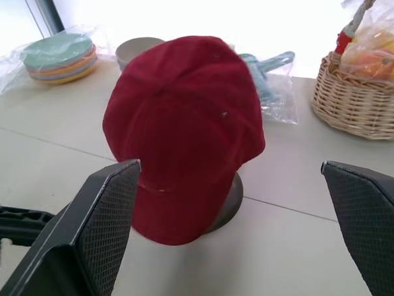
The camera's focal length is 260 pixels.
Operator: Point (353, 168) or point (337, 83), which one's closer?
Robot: point (353, 168)
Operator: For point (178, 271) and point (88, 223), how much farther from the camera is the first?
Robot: 24.6 cm
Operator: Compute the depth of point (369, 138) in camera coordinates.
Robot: 44.5 cm
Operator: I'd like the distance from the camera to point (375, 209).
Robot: 7.2 cm
